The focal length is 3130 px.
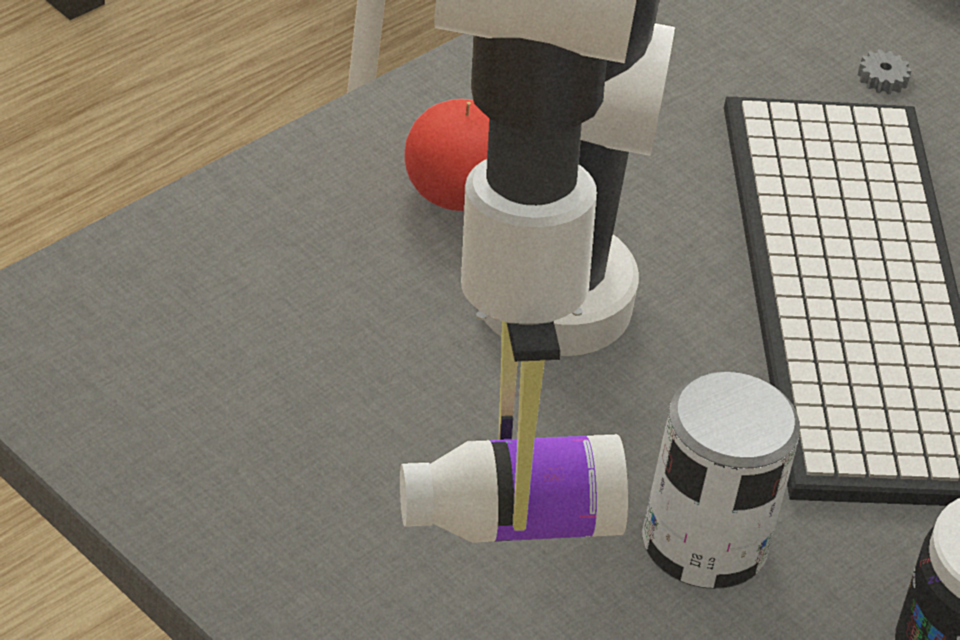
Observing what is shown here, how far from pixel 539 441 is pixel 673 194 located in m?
0.568

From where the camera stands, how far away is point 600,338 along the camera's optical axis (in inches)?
75.61

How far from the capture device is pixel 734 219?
6.678 feet

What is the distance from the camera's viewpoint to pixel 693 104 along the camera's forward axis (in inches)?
83.27

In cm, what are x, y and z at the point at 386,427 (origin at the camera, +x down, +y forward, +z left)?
(6.4, 186.5, 5.6)

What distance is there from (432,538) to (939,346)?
0.362 meters

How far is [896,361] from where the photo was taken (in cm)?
193.2

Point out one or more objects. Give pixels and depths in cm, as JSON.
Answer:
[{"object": "bottle", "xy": [485, 490], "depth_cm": 148.4}, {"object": "gear", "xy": [884, 72], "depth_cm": 214.7}]

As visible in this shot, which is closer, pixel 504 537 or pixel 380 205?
pixel 504 537

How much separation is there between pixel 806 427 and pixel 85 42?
70.24 inches

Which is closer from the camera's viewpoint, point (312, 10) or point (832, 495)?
point (832, 495)

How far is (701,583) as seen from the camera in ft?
5.885

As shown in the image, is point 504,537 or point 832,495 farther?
point 832,495

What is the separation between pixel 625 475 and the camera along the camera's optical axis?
1493mm

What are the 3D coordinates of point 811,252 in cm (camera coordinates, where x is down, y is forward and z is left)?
(-4.3, 199.5, -21.1)

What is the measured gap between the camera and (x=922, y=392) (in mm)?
1914

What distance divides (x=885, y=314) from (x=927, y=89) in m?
0.255

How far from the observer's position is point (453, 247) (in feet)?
6.514
